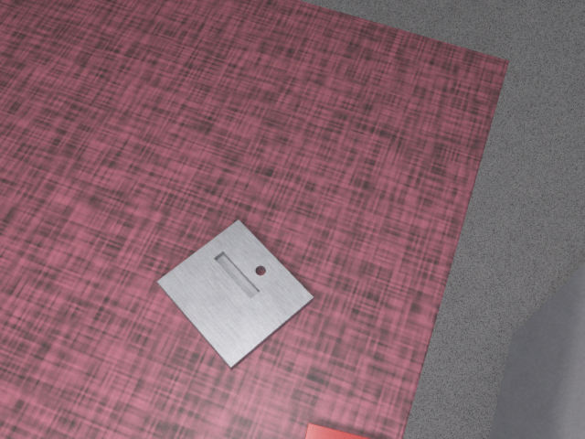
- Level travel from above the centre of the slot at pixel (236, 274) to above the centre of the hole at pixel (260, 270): 1.1 inches
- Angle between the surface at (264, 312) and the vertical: 90°
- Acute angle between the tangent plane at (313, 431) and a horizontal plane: 0°
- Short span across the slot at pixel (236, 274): 0.5 inches
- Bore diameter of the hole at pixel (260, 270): 0.5 inches
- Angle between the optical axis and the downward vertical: 28°
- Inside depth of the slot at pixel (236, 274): 0.4 inches
